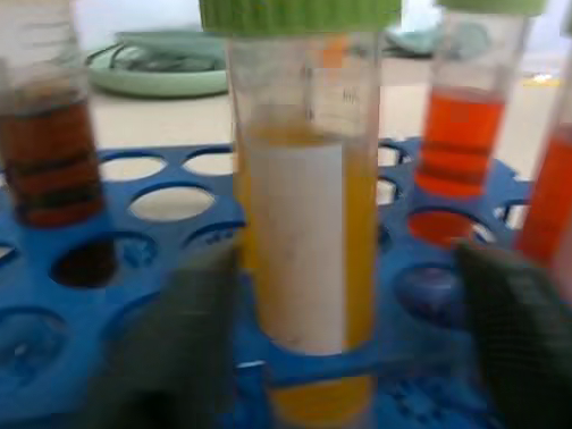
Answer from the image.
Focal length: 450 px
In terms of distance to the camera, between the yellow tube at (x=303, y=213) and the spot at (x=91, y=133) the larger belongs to the spot at (x=91, y=133).
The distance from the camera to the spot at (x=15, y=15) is 11.8 cm.
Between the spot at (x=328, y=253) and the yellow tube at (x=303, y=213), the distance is 1.0 cm.
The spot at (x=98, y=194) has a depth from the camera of 15.2 cm.
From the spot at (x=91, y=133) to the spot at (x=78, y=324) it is 6.8 cm.
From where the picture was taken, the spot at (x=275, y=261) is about 9.0 cm away.
